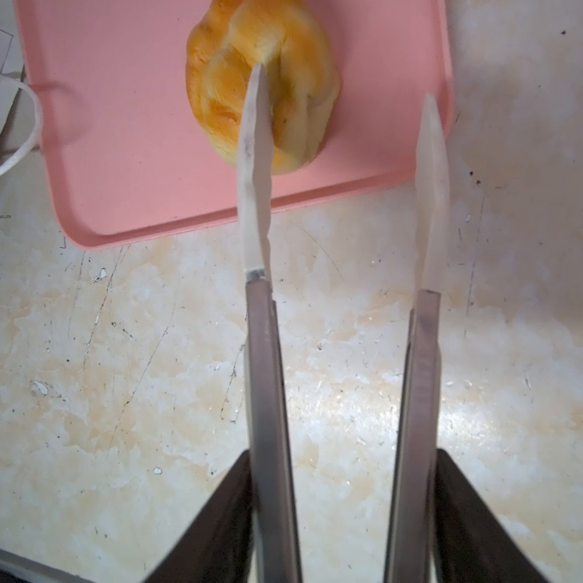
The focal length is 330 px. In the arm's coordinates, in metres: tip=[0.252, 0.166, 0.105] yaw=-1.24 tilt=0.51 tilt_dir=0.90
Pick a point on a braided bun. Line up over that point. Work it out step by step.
Braided bun: pixel (300, 60)
Where the gripper would land: (382, 372)
Error right in the image: about -0.028 m
Error up in the image: about 0.137 m
Image right, in the arm's axes = (cos(yaw), sin(yaw)) = (cos(-1.24), sin(-1.24)) = (0.325, -0.946)
Image up, in the arm's axes = (-sin(yaw), cos(yaw)) = (0.946, 0.325)
Move = error right * image right + error up * image up = -0.028 * (0.325, -0.946) + 0.137 * (0.946, 0.325) = (0.121, 0.071) m
Target = tip + move = (0.252, 0.166) + (0.121, 0.071) = (0.373, 0.237) m
Length of the move = sqrt(0.121^2 + 0.071^2) = 0.140 m
Lined up to begin with (within 0.02 m)? 0.140 >= 0.02, so no
